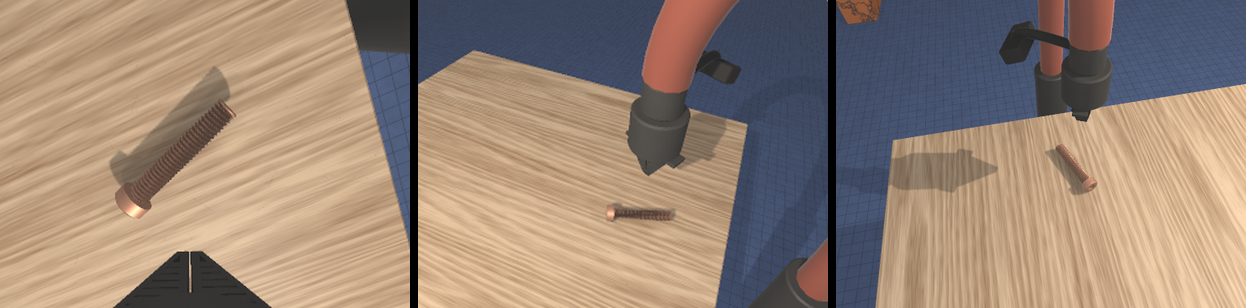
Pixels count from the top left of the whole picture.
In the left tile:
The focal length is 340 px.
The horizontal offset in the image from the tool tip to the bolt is 0.5 inches to the left.
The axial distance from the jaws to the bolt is 5.0 inches.
